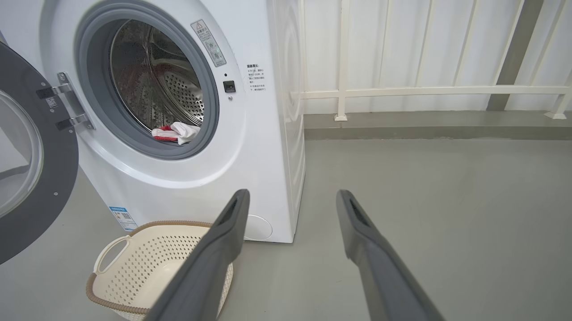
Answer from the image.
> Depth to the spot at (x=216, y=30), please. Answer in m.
0.390
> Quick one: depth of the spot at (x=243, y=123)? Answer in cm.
48.2
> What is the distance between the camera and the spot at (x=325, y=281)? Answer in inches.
22.9
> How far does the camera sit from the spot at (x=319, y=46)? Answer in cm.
126.4
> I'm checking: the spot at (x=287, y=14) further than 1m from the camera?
no
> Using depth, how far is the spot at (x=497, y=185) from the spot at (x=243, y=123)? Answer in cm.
99.1
